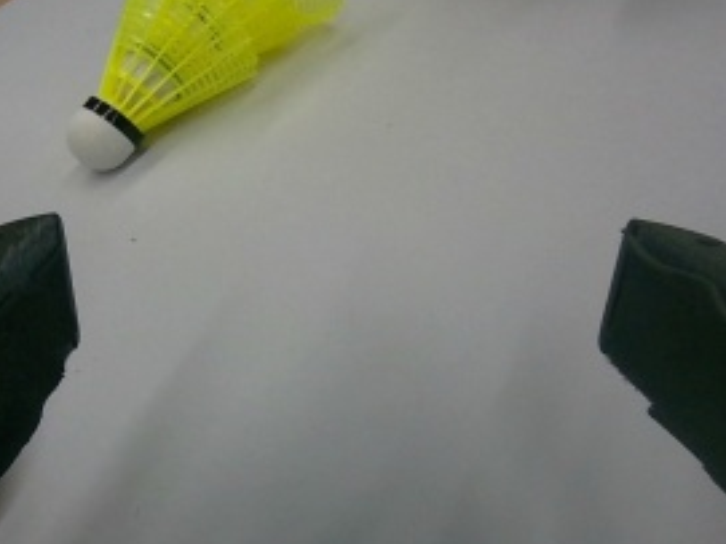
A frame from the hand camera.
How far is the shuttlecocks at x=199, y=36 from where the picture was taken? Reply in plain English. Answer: The camera is separated from the shuttlecocks at x=199, y=36 by 22.6 cm.
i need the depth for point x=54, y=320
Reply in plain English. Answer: The camera is separated from point x=54, y=320 by 8.6 cm.
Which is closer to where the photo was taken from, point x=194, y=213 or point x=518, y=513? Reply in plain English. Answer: Comparing how far point x=194, y=213 and point x=518, y=513 are from the camera, the nearer is point x=518, y=513.
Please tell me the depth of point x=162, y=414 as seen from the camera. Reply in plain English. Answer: The estimated depth of point x=162, y=414 from the camera is 14.9 cm.
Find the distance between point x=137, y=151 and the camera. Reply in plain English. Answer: By my estimate, point x=137, y=151 is 23.7 cm from the camera.
